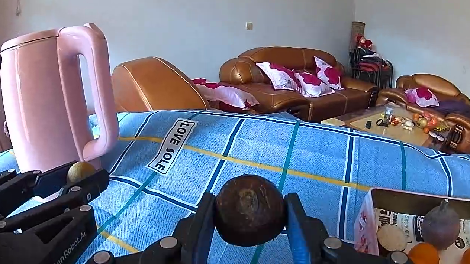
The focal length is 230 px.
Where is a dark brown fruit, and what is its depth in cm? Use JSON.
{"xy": [250, 215], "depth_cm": 10.3}
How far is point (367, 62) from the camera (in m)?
3.244
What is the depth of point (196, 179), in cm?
26.8
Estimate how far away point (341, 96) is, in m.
2.438
